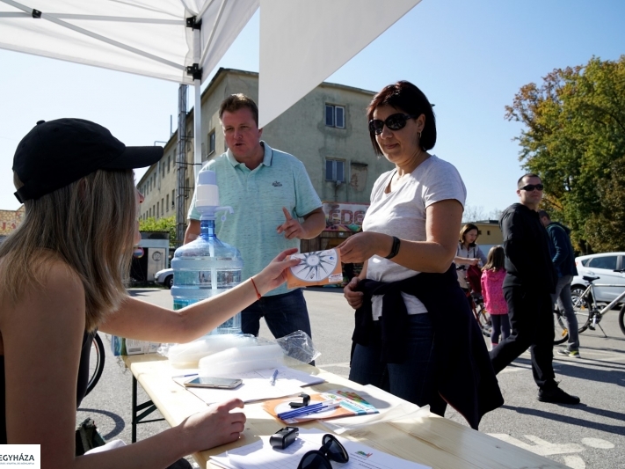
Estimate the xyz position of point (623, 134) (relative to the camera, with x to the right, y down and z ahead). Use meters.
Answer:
(17.02, -5.48, 25.64)

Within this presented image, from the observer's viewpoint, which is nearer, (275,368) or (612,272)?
(275,368)

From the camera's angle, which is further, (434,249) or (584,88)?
(584,88)

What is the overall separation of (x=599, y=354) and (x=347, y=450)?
6.76 meters

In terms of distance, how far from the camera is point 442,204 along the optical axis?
5.57 feet

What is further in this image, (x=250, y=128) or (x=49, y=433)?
(x=250, y=128)

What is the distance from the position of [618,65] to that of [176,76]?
99.2ft

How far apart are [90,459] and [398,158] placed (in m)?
1.50

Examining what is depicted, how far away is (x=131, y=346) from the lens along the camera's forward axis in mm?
2068

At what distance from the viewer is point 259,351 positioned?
5.74ft

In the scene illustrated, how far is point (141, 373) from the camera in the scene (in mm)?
1758

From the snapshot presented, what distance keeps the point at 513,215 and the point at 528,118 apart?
30.1m

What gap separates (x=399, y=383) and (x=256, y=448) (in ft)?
2.72

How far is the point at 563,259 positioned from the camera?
5.85m

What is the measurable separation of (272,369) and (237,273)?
1.01 meters

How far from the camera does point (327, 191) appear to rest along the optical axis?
23877 mm

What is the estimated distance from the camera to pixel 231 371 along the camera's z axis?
1.67 m

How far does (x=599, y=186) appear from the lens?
2434 centimetres

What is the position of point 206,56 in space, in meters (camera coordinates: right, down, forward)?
(-0.95, -1.59, 4.13)

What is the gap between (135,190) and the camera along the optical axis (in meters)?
1.27

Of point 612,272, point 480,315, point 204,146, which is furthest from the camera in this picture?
point 204,146

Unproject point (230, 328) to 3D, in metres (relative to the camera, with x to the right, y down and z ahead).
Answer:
(-0.46, 0.53, 2.58)

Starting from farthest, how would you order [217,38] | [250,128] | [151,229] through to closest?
[151,229]
[217,38]
[250,128]
